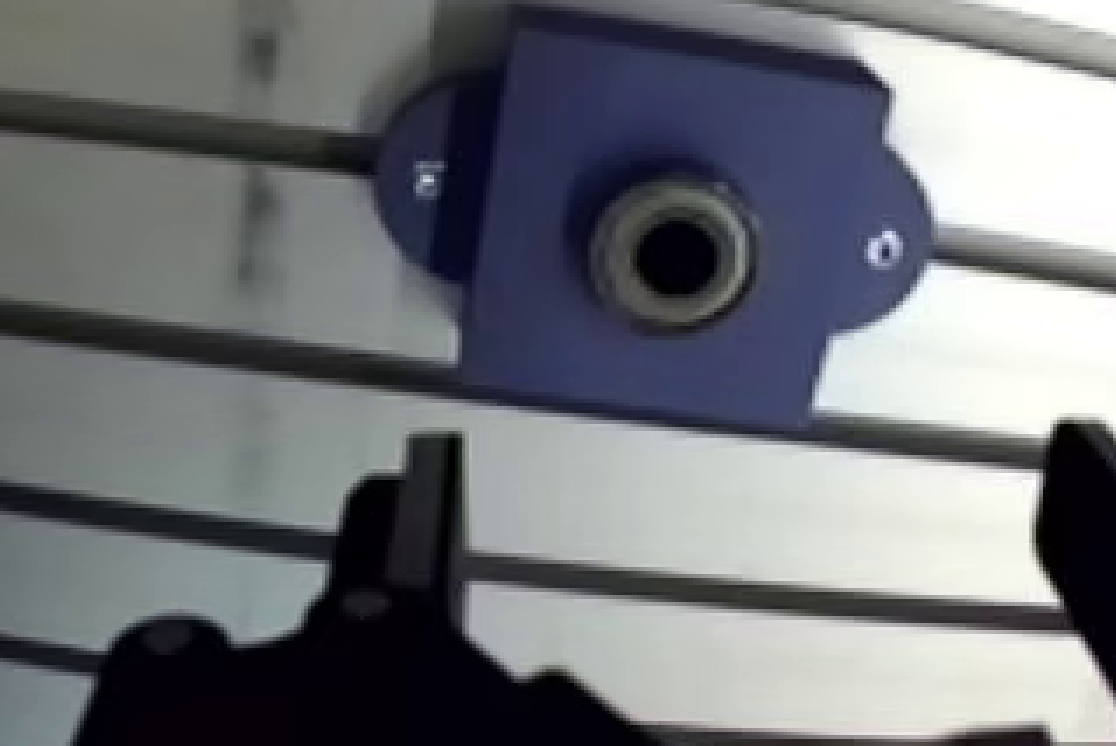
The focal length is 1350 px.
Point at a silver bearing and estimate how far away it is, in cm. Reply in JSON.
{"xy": [676, 225], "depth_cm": 26.2}
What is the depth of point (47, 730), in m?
0.349
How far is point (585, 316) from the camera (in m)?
0.269
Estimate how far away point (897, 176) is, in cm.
27.7
